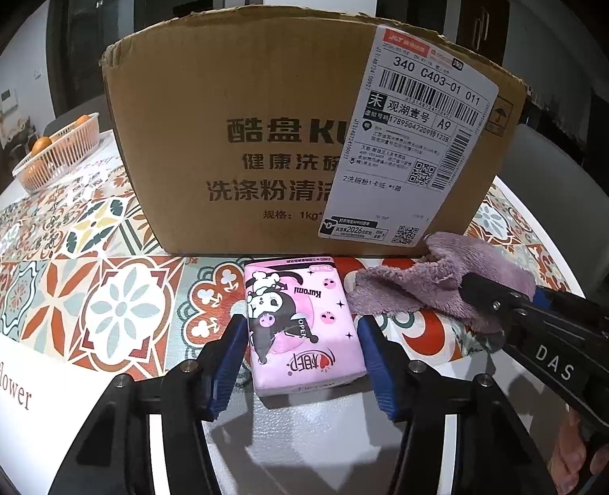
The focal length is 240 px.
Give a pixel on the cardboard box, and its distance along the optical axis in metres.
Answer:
(266, 127), 0.099 metres

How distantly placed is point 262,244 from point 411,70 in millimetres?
131

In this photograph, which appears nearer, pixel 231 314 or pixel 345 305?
pixel 345 305

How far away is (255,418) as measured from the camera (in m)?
0.097

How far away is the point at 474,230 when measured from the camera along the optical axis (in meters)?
0.211

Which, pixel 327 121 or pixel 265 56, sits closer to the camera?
pixel 265 56

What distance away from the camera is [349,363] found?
96mm

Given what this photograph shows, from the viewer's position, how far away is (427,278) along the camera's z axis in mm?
125

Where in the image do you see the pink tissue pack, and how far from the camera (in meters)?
(301, 325), 0.107 meters

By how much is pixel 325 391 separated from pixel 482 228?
236mm

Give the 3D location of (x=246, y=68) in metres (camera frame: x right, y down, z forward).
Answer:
(-0.023, -0.074, 0.078)

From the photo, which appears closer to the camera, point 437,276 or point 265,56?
point 265,56

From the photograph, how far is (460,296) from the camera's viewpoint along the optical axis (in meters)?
0.127

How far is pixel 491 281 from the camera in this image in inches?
4.24

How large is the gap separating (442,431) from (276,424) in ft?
0.270

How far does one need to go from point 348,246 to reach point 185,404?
5.25 inches

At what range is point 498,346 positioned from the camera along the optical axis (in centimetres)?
12.4

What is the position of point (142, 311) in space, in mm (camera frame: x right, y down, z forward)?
(-108, 41, 131)

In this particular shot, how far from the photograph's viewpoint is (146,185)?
0.377ft
